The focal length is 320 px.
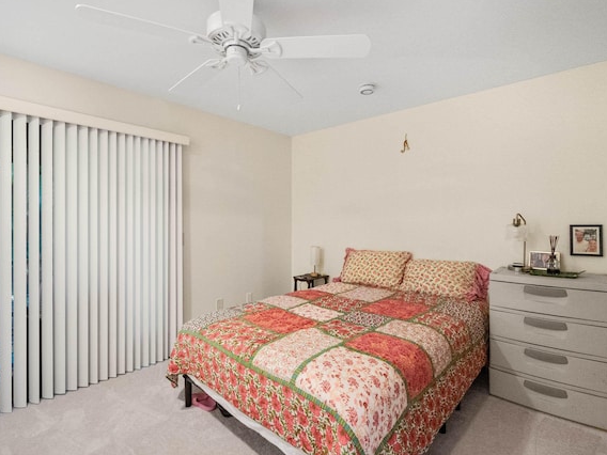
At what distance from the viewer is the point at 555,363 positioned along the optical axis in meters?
2.14

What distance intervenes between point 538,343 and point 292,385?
1.81 meters

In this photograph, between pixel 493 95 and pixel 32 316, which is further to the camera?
pixel 493 95

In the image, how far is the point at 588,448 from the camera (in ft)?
6.00

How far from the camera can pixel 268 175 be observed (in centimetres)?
408

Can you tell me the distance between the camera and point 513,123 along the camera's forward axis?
106 inches

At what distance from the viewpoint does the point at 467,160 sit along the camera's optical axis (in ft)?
9.72

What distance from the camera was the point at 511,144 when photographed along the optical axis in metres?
2.72

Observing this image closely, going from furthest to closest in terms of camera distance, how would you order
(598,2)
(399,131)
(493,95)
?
(399,131), (493,95), (598,2)

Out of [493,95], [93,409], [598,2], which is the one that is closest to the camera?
[598,2]

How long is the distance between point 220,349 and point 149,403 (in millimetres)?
953

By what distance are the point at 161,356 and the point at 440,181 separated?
315 centimetres

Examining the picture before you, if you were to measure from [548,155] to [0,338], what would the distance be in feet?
13.9

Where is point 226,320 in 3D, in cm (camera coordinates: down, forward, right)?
(62, 214, -51)

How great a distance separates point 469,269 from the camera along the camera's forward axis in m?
2.79

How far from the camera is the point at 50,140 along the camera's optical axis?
7.70 ft

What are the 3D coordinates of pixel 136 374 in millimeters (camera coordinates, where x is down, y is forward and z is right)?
(1255, 2769, -1430)

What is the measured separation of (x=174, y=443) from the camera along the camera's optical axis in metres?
1.88

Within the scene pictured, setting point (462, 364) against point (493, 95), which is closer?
point (462, 364)

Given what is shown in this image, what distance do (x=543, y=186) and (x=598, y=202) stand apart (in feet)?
1.18

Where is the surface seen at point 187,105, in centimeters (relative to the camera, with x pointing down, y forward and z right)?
(-122, 318, -115)

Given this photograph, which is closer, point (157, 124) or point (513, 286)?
point (513, 286)

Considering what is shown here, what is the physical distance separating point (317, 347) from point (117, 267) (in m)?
1.99
